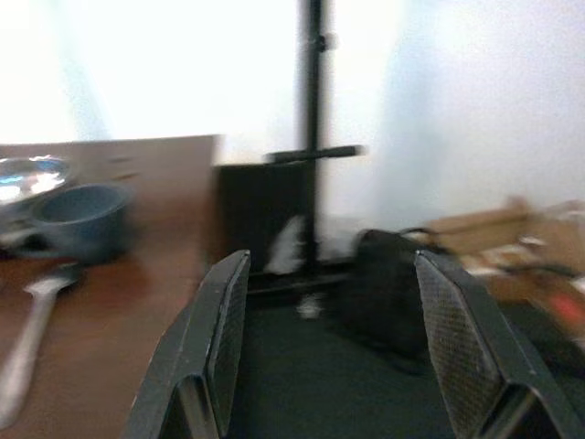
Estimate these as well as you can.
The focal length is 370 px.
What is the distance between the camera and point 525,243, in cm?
119.0
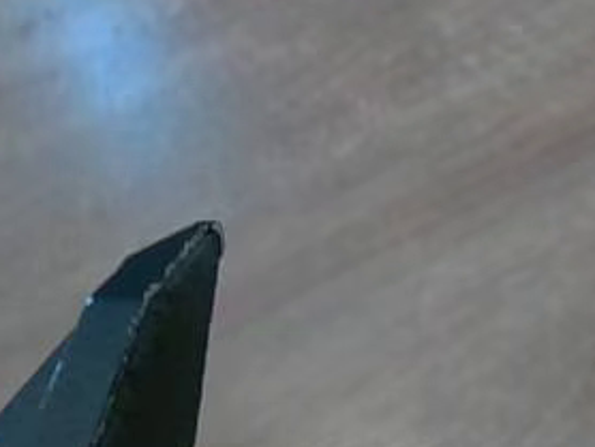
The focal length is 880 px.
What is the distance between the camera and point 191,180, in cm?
29.8
